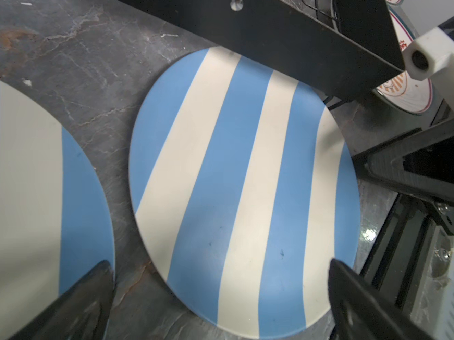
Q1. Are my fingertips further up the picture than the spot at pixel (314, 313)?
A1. yes

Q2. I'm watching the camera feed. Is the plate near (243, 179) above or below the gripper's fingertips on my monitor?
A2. above

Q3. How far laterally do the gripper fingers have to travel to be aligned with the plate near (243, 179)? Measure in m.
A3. right by 0.018 m

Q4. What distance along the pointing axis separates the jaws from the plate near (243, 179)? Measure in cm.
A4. approx. 8.2 cm

